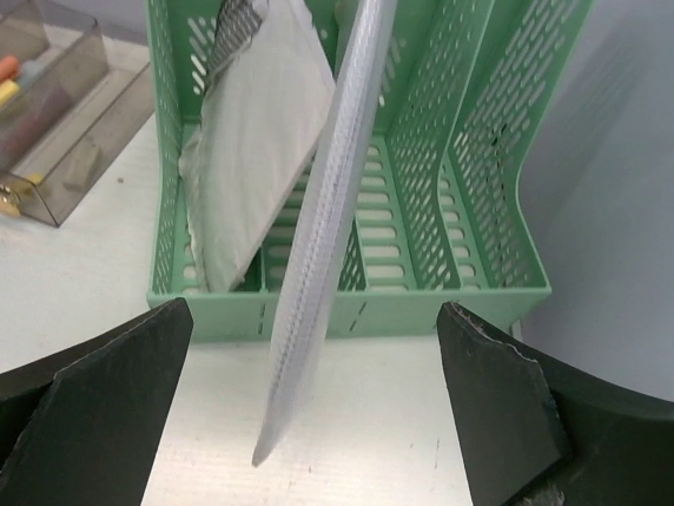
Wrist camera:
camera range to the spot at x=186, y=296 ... 13 in
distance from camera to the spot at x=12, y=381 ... 3 in
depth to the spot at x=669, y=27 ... 15 in
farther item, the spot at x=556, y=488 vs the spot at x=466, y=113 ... The spot at x=466, y=113
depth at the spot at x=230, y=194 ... 13 in
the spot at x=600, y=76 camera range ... 18 in
